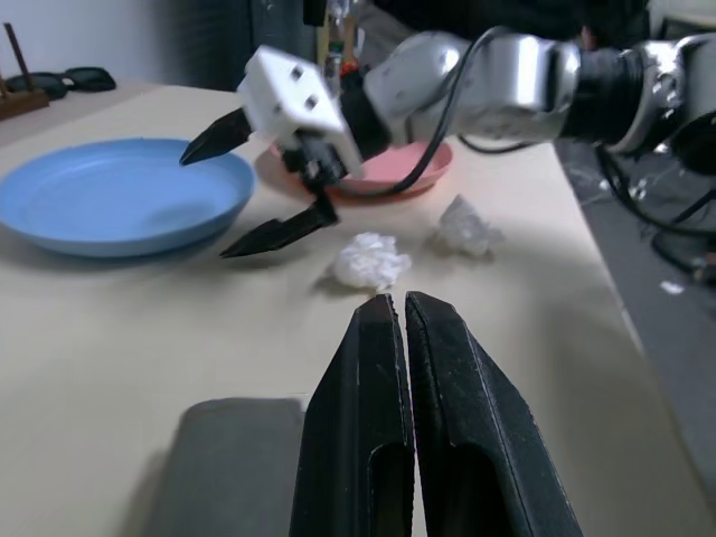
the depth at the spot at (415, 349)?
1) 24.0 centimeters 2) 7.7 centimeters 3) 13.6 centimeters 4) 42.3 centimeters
2)

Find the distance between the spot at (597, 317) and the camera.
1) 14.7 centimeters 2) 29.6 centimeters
2)

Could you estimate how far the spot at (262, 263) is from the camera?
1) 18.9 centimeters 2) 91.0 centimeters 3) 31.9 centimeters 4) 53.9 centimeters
3)

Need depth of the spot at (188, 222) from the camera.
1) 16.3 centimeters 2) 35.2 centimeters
2)

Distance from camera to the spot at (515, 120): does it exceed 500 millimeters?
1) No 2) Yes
1)

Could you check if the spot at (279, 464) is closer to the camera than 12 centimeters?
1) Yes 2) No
2)

